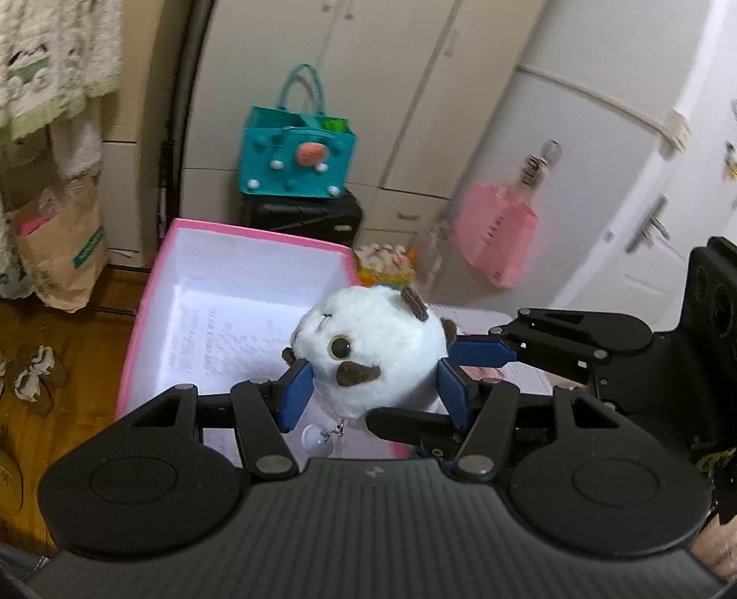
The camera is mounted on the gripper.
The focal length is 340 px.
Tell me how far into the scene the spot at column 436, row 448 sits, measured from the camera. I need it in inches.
4.9 inches
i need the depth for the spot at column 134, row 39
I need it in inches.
24.0 inches
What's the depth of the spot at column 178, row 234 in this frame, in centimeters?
33.4 centimeters
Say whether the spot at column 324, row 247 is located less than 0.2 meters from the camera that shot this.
nope
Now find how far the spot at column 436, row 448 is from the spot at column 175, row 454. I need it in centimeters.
10.1 centimeters
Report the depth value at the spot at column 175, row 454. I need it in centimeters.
5.5 centimeters
